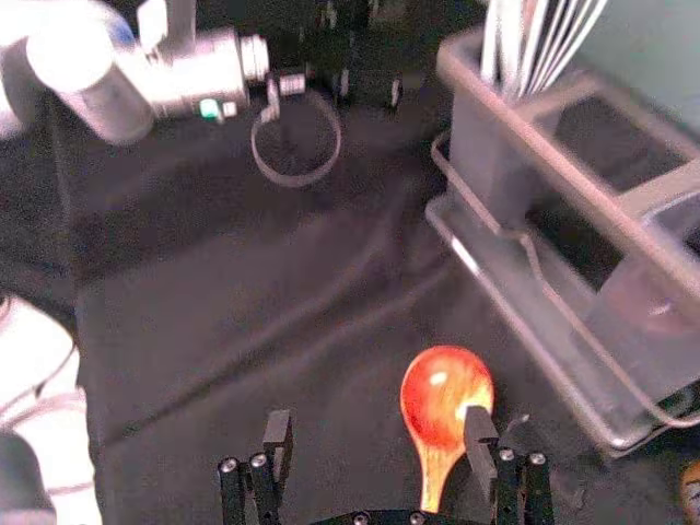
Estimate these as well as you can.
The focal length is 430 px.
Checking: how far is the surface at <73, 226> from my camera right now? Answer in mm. 447 mm
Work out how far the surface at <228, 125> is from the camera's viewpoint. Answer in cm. 50.2 cm
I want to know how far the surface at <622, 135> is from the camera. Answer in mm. 219 mm
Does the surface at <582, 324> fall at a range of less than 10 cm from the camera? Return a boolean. false
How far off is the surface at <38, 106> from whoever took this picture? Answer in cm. 35.0 cm
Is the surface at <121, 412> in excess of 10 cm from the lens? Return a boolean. true
